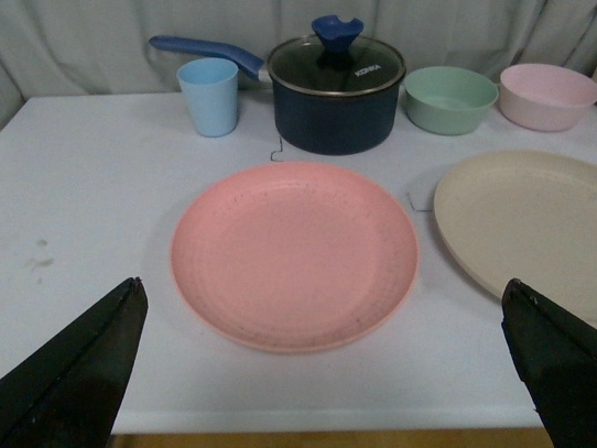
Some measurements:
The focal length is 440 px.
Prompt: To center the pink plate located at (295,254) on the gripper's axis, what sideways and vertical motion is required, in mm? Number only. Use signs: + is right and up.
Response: (12, -199)

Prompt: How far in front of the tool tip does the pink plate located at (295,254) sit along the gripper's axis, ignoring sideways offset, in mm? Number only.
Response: 262

